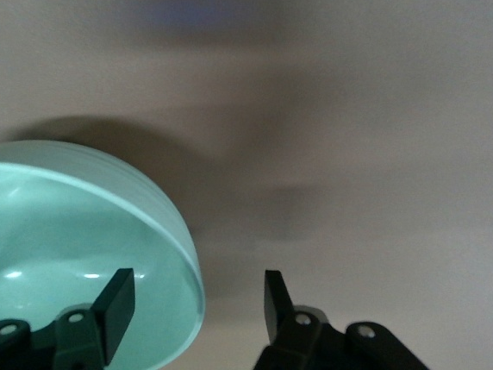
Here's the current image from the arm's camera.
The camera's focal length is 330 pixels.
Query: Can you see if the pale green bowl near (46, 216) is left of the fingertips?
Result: yes
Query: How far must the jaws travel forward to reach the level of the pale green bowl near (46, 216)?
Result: about 12 millimeters
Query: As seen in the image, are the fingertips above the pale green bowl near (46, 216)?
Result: no
